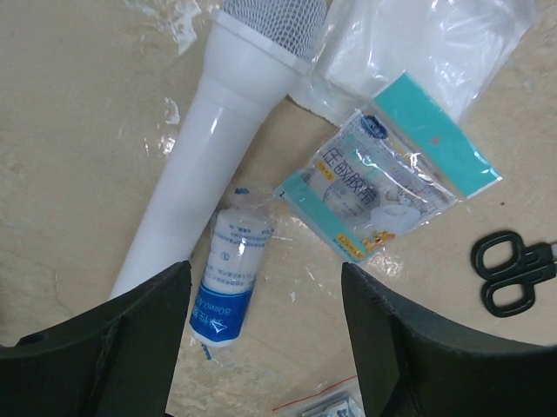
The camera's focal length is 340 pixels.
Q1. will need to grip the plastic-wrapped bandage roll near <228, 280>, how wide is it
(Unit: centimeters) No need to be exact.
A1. 3 centimeters

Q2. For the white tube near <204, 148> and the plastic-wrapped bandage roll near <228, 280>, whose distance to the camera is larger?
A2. the plastic-wrapped bandage roll

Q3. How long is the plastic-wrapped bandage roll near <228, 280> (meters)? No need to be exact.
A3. 0.09 meters

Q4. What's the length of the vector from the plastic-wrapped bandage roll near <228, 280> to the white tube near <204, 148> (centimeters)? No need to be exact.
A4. 7 centimeters

